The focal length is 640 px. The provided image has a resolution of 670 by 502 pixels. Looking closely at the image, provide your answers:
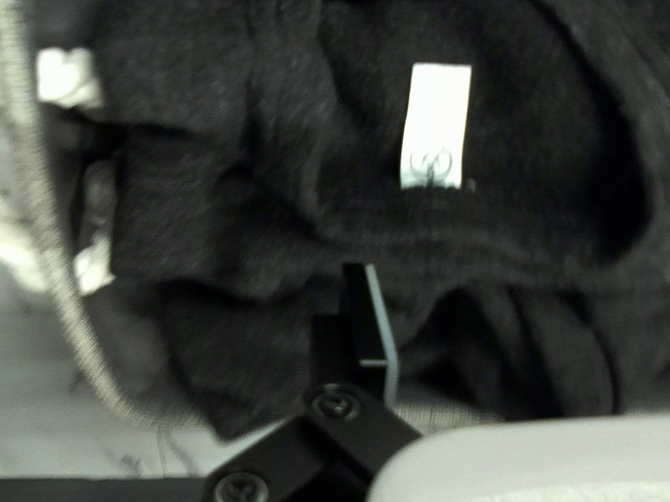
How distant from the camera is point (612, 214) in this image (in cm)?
21.0

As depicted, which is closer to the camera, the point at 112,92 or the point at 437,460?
the point at 437,460

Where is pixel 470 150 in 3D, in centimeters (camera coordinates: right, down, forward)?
(4.5, -3.4, 22.0)

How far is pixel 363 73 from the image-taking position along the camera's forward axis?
216mm

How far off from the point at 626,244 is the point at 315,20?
0.118m

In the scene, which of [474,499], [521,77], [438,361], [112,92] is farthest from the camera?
[438,361]

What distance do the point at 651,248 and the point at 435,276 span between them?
6.4 cm

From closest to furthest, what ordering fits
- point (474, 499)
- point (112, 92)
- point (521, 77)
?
point (474, 499) → point (112, 92) → point (521, 77)

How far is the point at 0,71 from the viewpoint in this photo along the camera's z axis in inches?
6.24

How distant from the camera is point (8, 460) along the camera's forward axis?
422mm

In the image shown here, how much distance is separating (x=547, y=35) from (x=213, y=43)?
3.97 inches

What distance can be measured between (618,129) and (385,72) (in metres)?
0.073

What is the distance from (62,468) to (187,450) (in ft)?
0.301

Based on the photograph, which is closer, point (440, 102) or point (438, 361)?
point (440, 102)

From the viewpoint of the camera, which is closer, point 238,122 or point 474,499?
point 474,499

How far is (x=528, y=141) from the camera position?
21.4 cm

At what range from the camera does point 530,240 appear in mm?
218

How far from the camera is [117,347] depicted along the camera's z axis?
0.773ft

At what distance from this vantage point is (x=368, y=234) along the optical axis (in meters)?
0.216

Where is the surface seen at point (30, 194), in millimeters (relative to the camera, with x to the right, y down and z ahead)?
(-89, -16, 180)

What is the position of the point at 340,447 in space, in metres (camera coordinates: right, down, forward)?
(0.001, 0.030, 0.097)

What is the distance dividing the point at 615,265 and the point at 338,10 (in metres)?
0.121

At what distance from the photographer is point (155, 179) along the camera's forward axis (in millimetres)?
204
